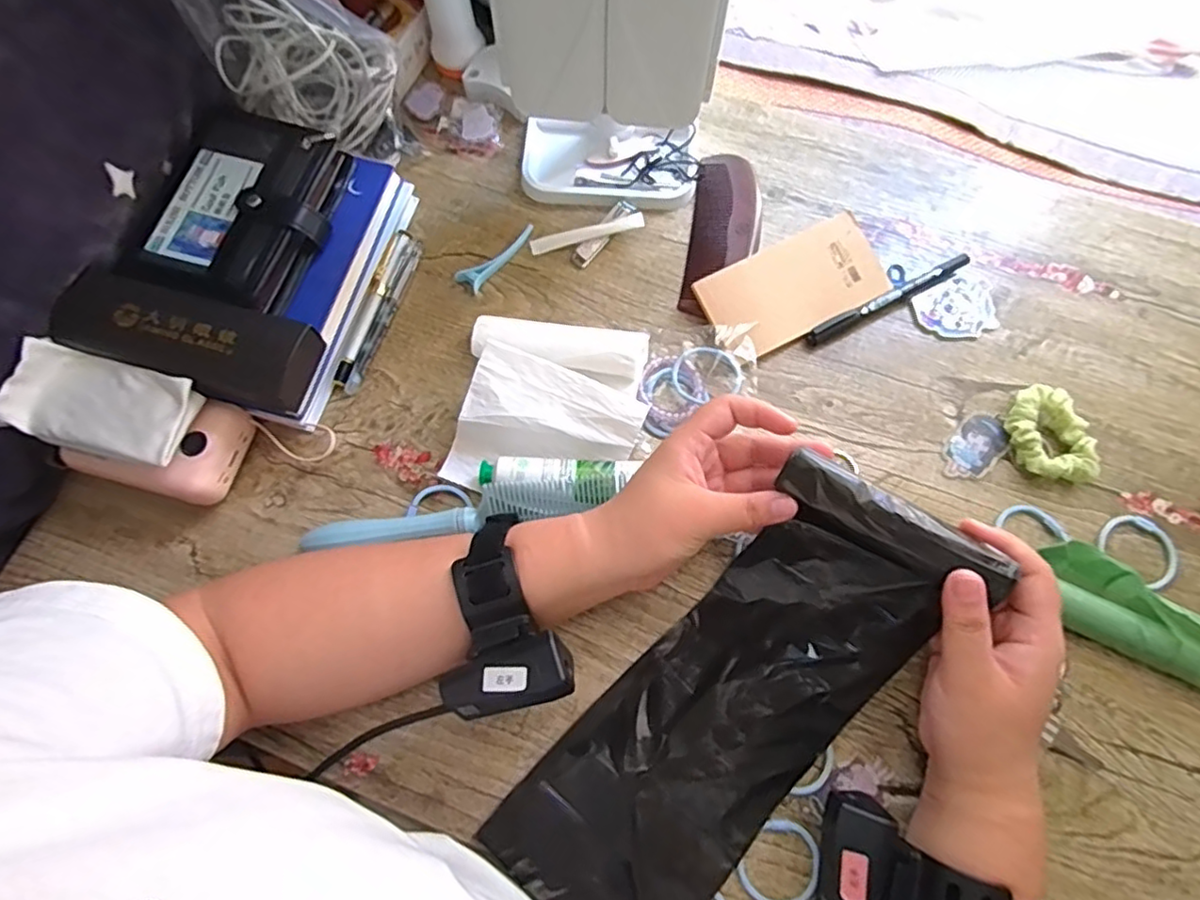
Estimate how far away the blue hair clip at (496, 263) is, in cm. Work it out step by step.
Edges: (455, 281), (533, 228)
True size ≈ 7.3 cm
Apparent size = √((533 - 455)² + (281 - 228)²) = 94 px
Focal length ≈ 630 px
Depth = focal length × true size / apparent size = 630 × 7.3 / 94 = 48.9 cm
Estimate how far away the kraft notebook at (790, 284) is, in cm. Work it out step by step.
Edges: (712, 324), (871, 245)
True size ≈ 13.1 cm
Apparent size = √((871 - 712)² + (324 - 245)²) = 178 px
Depth = focal length × true size / apparent size = 630 × 13.1 / 178 = 46.4 cm
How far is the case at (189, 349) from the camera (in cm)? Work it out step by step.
Edges: (60, 296), (312, 380)
True size ≈ 17.3 cm
Apparent size = √((312 - 60)² + (380 - 296)²) = 266 px
Depth = focal length × true size / apparent size = 630 × 17.3 / 266 = 41.0 cm
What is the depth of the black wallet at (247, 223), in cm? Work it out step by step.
Edges: (168, 186), (329, 235)
True size ≈ 11.9 cm
Apparent size = √((329 - 168)² + (235 - 186)²) = 168 px
Depth = focal length × true size / apparent size = 630 × 11.9 / 168 = 44.6 cm
